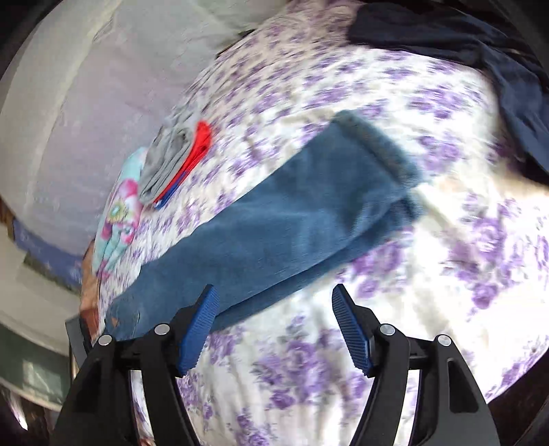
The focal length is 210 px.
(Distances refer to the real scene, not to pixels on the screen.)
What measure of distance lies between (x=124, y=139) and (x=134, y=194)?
33.2 cm

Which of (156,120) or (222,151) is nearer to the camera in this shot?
(222,151)

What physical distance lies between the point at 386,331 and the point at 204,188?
1.183ft

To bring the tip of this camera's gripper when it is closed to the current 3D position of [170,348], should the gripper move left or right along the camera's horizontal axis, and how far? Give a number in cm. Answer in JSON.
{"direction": "left", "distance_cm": 4.1}

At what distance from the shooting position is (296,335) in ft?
0.505

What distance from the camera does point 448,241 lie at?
0.109 m

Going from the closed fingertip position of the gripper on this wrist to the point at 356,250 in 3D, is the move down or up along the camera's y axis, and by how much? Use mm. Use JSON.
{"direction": "up", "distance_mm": 24}

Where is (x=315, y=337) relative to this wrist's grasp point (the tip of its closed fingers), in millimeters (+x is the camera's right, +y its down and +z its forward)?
(29, 42, 16)

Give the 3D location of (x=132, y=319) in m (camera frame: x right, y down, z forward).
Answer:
(-0.282, 0.168, 0.321)

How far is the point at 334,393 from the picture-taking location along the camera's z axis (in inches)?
4.52

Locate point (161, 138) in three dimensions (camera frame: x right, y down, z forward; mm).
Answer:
(-266, -224, 404)

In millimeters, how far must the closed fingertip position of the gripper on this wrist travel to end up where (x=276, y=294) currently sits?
53

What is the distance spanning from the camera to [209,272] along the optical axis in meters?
0.236

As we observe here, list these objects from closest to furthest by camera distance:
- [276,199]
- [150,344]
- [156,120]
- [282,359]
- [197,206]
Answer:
1. [150,344]
2. [282,359]
3. [276,199]
4. [197,206]
5. [156,120]

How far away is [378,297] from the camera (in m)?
0.131

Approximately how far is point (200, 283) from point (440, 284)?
24.2cm

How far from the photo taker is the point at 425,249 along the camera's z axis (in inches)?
4.72

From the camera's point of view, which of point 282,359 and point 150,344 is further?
point 282,359

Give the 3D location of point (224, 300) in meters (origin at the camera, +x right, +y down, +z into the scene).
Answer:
(-0.053, 0.068, 0.207)

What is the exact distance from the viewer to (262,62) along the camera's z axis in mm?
461

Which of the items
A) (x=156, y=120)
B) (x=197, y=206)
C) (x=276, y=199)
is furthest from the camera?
(x=156, y=120)

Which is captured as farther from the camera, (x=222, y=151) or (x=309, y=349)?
(x=222, y=151)

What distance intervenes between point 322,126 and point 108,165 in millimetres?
950

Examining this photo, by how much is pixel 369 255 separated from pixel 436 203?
6.8 centimetres

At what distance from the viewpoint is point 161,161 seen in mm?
427

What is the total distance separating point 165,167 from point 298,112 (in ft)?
1.093

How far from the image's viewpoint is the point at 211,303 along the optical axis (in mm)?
102
